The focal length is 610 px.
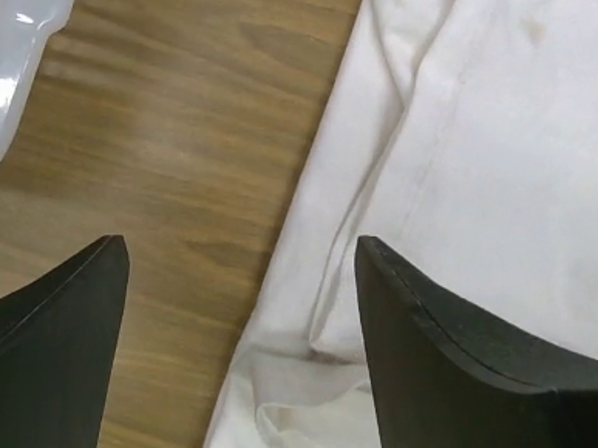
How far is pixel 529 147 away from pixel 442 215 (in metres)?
0.05

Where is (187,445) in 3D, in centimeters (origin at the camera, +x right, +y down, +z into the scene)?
(-4.9, 9.7, 27.1)

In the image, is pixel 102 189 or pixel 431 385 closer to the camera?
pixel 431 385

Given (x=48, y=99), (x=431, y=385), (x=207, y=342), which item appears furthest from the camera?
(x=207, y=342)

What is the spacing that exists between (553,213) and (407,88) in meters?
0.09

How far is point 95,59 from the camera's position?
242 millimetres

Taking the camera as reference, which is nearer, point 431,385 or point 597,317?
point 431,385

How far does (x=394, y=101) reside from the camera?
0.26 m

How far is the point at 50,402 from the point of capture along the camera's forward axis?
97 millimetres

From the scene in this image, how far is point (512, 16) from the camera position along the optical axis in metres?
0.26

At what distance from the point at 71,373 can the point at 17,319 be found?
0.02m

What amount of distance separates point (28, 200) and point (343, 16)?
0.15m

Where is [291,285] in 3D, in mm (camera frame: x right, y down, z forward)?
(-4, 26, 263)

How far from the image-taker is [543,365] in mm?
74

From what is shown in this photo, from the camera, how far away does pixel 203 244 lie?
10.19 inches

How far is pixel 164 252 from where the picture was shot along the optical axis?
10.13 inches

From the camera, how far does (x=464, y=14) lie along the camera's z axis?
256 mm

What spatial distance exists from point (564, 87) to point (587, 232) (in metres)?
0.07

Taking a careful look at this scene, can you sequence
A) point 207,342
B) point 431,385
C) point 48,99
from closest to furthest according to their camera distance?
1. point 431,385
2. point 48,99
3. point 207,342

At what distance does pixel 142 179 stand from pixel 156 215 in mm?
16

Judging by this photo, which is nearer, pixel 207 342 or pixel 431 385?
pixel 431 385

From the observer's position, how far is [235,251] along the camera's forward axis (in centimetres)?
26.1

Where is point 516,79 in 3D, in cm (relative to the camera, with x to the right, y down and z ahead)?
(9.5, -6.3, 26.5)
